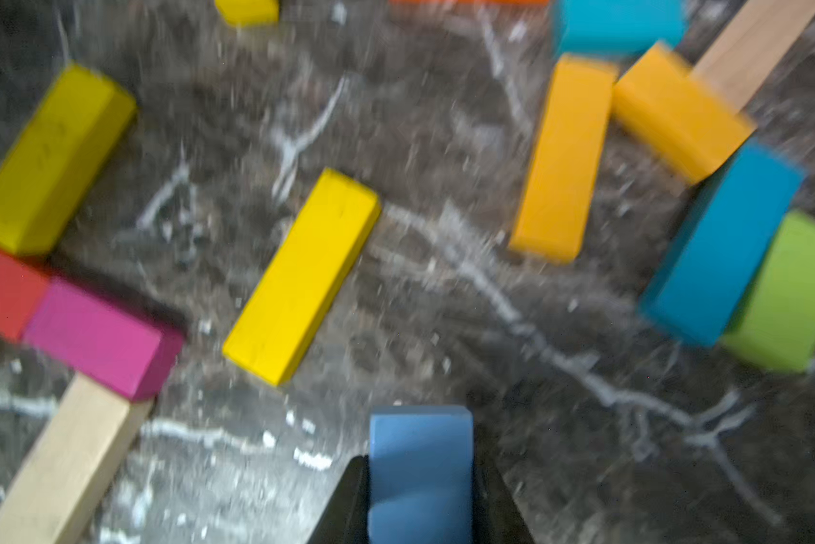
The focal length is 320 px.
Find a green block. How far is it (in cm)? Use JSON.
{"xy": [783, 313], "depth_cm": 14.1}
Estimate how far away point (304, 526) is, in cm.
14.4
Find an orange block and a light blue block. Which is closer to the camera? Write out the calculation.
Orange block: pixel (578, 106), depth: about 15.7 cm
Light blue block: pixel (421, 439), depth: about 8.8 cm
Comparison: 8.8 < 15.7
Answer: light blue block
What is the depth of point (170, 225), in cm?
16.7
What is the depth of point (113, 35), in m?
0.18
